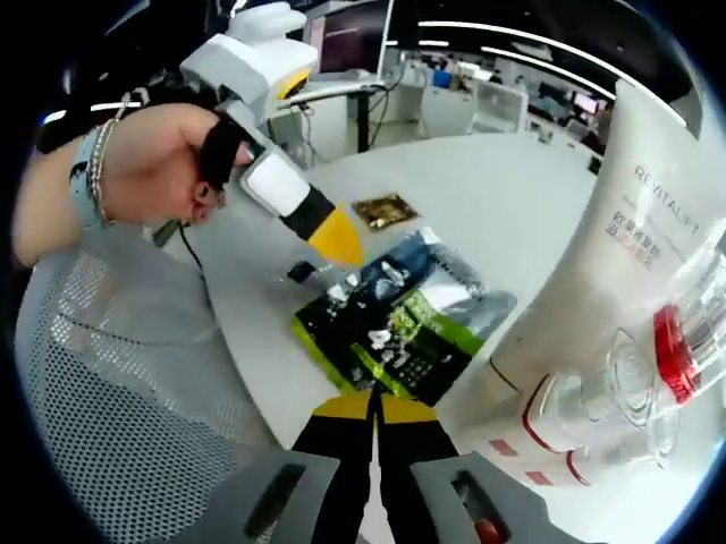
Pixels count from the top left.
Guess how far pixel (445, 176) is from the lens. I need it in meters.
0.355
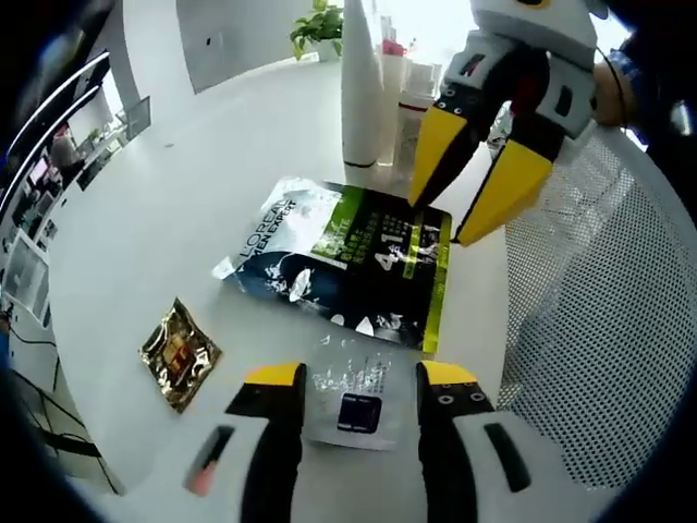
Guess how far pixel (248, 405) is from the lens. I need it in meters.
0.063
